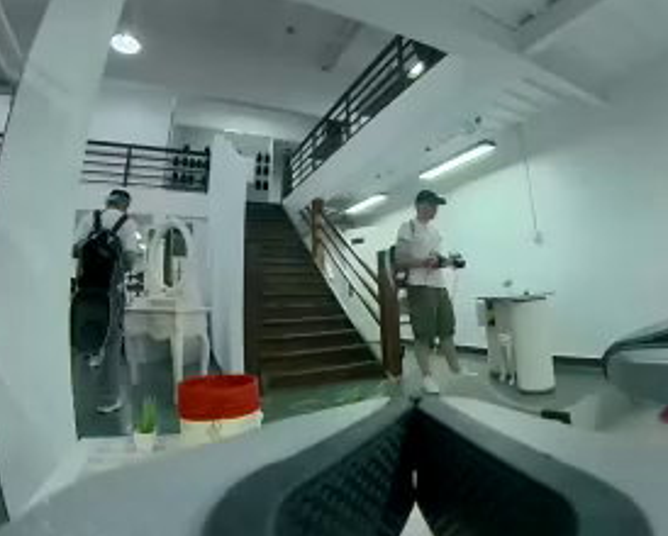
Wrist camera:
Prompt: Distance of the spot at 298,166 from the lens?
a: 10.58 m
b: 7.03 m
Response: b

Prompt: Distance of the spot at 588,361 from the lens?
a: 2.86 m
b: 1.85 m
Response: a

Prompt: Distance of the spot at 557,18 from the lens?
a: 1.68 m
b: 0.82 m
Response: a

